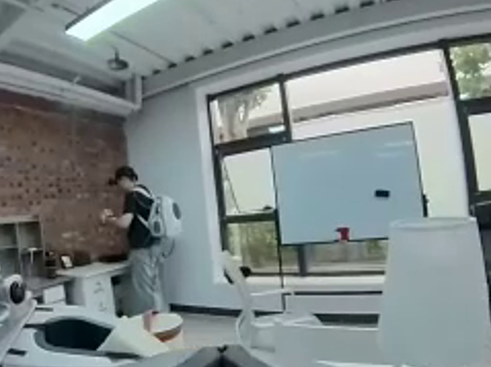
**Does the width of the whiteboard @ 356,179 exceed 0.75 m?**
yes

**Which of the white shade @ 434,324 and the whiteboard @ 356,179 is the camera farther from?**
the whiteboard

**Estimate the distance that separates the white shade @ 434,324 and the whiteboard @ 356,179. Measure in metres.**
approximately 2.2 m

